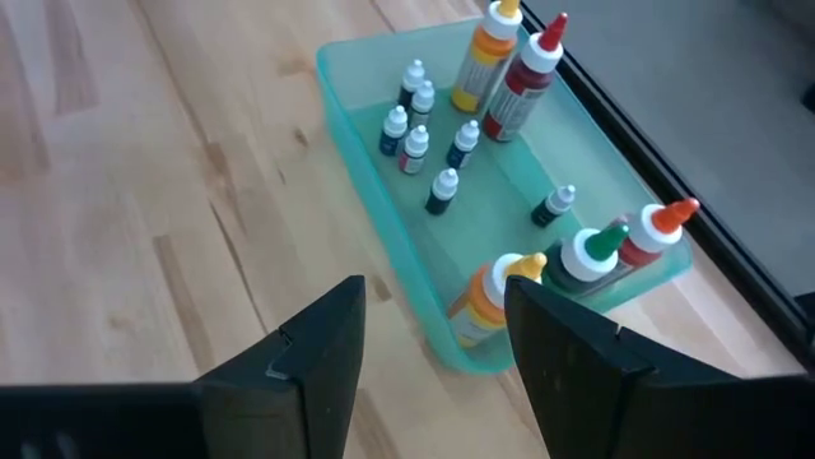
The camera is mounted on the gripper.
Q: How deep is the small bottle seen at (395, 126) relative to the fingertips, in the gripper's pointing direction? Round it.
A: 0.23 metres or so.
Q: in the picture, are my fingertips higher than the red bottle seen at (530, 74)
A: No.
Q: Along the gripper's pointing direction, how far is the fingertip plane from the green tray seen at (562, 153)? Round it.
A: Looks like 0.29 metres.
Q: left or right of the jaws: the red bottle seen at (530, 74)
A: Right, as far as I can tell.
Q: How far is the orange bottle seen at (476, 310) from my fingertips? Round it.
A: My estimate: 0.12 metres.
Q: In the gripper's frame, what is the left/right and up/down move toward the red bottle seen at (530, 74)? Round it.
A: To center the red bottle seen at (530, 74) on the tool axis, the gripper moves 0.08 metres to the right and 0.06 metres up.
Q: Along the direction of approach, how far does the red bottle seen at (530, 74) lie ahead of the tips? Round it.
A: The red bottle seen at (530, 74) is 0.23 metres ahead.
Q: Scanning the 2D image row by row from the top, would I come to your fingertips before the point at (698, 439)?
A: Yes.
